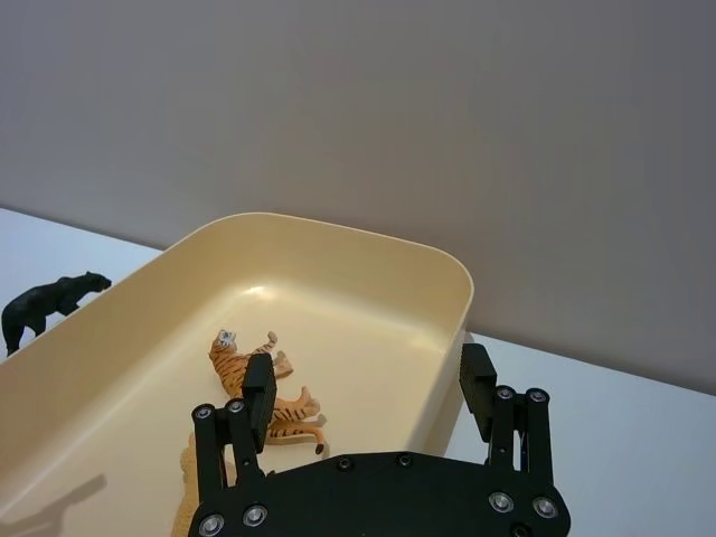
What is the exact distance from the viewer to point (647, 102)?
0.216 meters

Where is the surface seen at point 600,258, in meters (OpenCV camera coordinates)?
(0.156, -0.006, 0.281)

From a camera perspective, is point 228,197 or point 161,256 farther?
point 228,197

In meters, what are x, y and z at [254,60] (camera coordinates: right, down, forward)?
(-0.072, -0.147, 0.309)

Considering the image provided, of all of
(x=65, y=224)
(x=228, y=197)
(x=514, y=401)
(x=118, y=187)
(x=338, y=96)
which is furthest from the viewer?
(x=65, y=224)

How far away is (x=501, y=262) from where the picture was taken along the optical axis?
0.319m

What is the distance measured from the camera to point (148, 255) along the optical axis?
0.525 metres

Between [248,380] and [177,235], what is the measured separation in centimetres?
38.8

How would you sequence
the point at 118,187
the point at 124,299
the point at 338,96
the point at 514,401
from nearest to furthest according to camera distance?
the point at 514,401
the point at 338,96
the point at 124,299
the point at 118,187

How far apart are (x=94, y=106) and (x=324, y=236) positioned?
0.271m

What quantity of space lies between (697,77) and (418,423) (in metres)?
0.210

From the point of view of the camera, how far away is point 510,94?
244 millimetres

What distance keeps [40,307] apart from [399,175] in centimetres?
32.5

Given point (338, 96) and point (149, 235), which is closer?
point (338, 96)

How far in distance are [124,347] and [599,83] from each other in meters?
0.356

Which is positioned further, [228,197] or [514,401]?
[228,197]

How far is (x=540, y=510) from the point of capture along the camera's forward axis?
0.100 m

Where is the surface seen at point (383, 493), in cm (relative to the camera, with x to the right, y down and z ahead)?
(0.6, 5.4, 10.4)

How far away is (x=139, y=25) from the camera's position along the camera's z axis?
0.336 m

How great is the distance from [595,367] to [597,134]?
178 mm

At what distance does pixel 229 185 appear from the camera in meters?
0.406

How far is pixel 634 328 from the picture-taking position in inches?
11.83

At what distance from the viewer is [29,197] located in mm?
608
